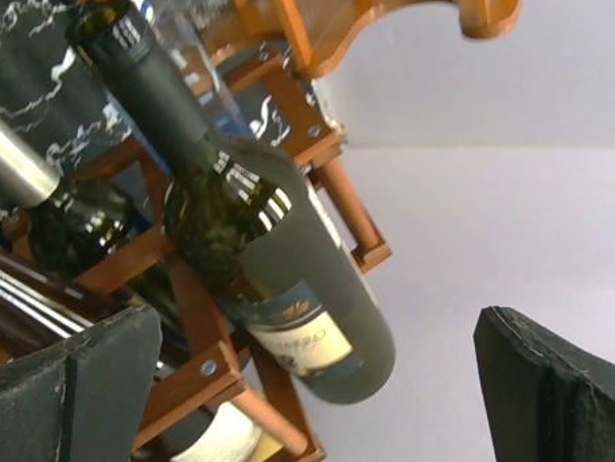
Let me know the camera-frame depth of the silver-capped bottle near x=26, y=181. 0.342 meters from the camera.
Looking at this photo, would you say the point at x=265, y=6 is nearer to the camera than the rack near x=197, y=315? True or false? false
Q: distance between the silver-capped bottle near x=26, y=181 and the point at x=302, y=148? ~0.158 meters
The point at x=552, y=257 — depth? I'd say 0.616 meters.
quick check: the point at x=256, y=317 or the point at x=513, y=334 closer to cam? The point at x=513, y=334 is the nearer one.
